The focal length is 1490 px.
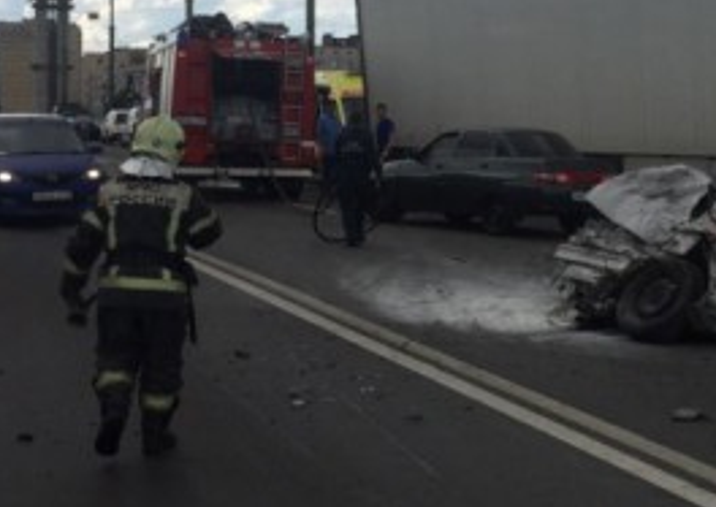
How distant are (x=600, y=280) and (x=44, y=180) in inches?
448

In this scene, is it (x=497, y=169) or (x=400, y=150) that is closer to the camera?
(x=497, y=169)

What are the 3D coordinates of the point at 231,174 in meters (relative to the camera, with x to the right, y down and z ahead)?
(-2.17, -1.38, 26.50)

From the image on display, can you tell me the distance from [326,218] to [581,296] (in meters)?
10.1

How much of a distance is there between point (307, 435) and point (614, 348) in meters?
3.53

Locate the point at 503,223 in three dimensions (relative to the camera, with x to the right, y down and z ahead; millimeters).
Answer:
(2043, -420, 20940)

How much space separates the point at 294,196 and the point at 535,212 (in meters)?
8.47

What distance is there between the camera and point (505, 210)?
20.8 meters

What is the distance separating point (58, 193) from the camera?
21.0 m

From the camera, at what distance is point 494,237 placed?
20.7 metres

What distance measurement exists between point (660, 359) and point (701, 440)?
2.68 metres

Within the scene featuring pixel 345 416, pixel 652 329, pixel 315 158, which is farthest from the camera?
pixel 315 158

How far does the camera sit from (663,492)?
21.7 ft

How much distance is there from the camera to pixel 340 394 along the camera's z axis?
30.0 feet

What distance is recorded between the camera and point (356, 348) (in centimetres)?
1082

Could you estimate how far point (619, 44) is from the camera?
2186 centimetres

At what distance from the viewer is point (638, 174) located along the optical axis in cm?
1183

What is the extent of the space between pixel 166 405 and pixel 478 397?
87.6 inches

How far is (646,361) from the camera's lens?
10.2 m

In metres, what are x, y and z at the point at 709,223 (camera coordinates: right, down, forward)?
(2.64, -0.22, 11.01)

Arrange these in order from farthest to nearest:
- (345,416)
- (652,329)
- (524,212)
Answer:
(524,212) > (652,329) > (345,416)

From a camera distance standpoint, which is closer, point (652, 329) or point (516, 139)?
point (652, 329)

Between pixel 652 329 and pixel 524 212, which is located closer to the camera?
pixel 652 329
